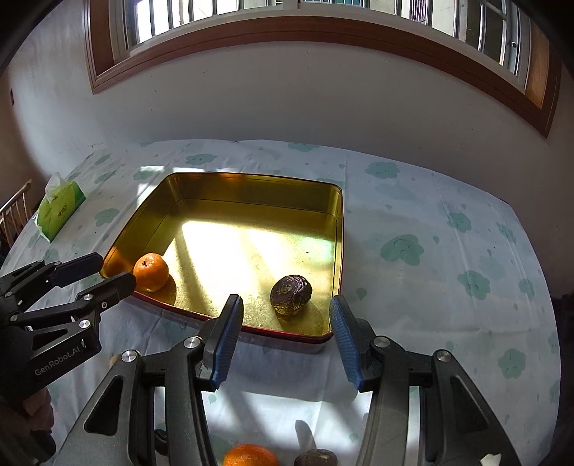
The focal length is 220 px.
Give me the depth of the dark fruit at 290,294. 18.3cm
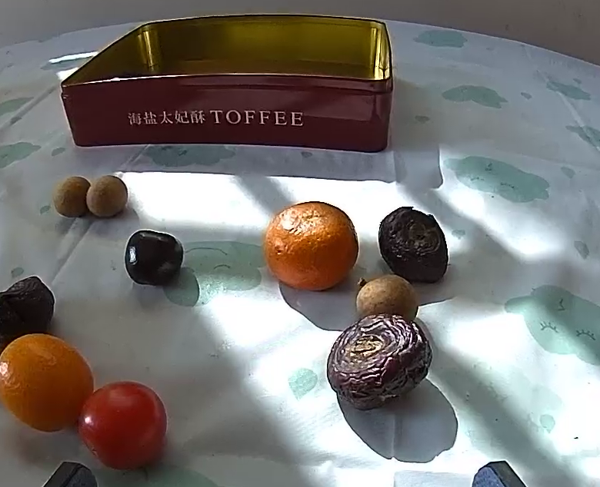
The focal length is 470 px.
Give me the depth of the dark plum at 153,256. 20.8cm
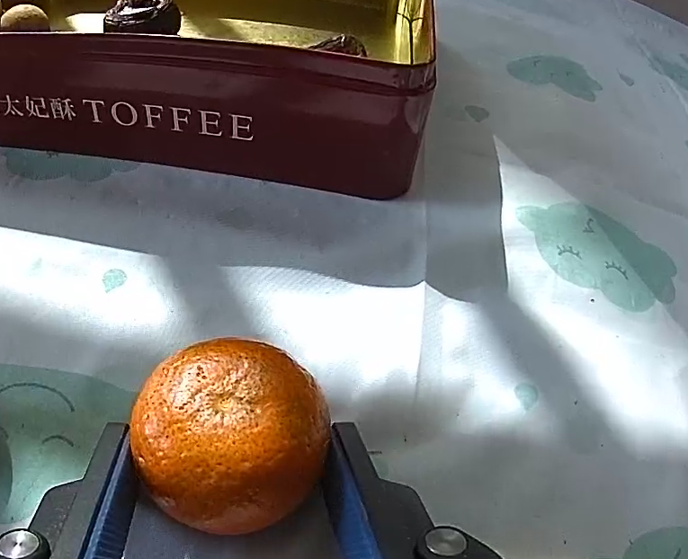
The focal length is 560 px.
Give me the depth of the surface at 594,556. 11.9cm
